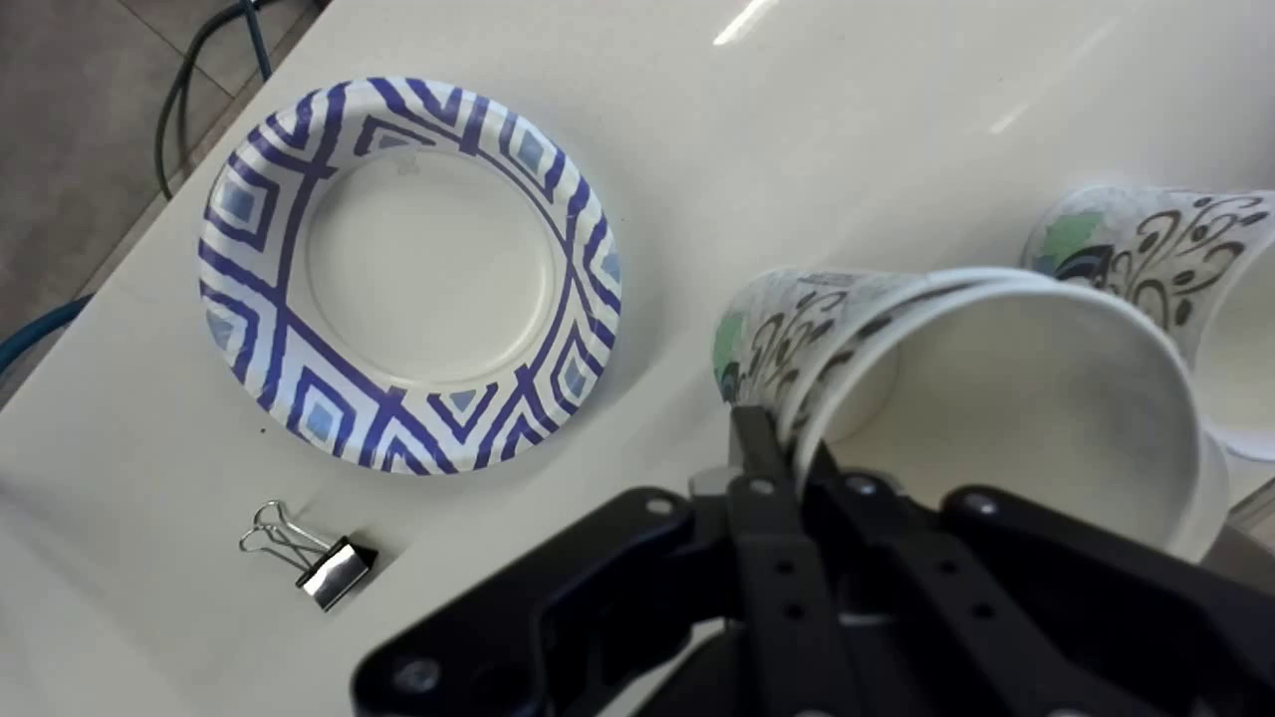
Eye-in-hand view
* **object width the patterned dish:** 0.15 m.
* **depth at the patterned dish:** 0.30 m.
